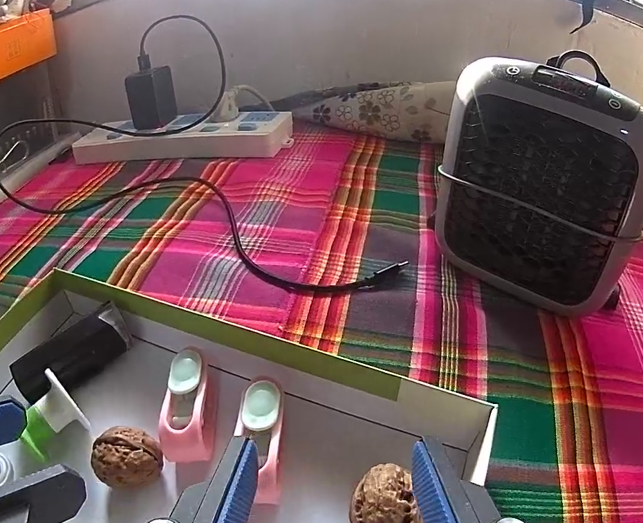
distance from camera to the spot at column 94, row 436: 16 cm
distance from camera to the spot at column 487, row 408: 14 cm
distance from camera to the spot at column 55, row 508: 9 cm
